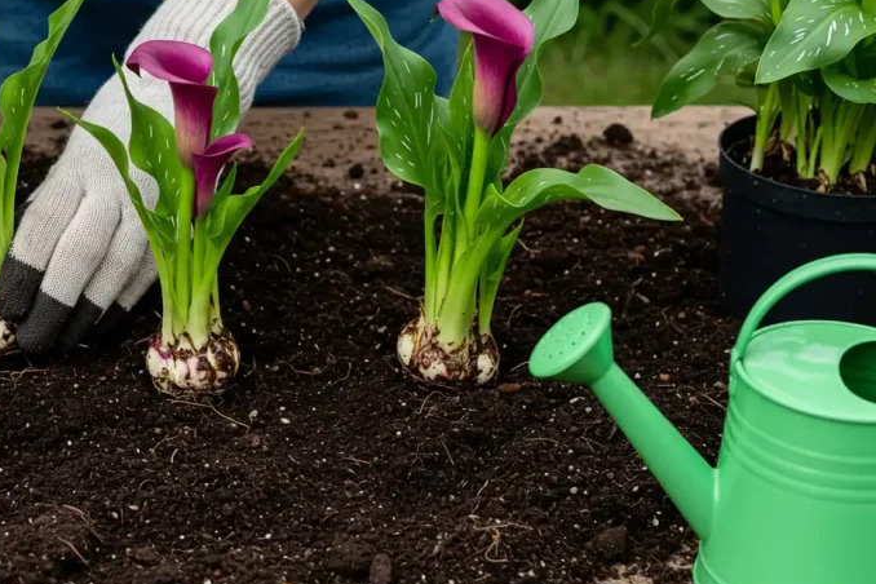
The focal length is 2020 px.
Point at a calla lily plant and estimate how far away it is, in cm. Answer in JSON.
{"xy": [193, 190], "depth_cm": 101.2}
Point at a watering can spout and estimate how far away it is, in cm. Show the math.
Position in the image: (629, 410)
Opposite edges: (557, 322), (713, 516)
Apparent size = √((713 - 557)² + (516 - 322)²) = 249 px
Actual size ≈ 11.0 cm
Depth = focal length × actual size / apparent size = 2020 × 11.0 / 249 = 89.2 cm
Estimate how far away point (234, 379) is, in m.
1.072
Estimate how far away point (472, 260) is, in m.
1.022
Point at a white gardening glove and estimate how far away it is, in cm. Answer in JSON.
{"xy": [89, 193], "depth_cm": 108.3}
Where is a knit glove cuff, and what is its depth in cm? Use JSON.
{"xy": [212, 9], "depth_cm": 112.8}
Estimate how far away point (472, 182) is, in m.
1.005
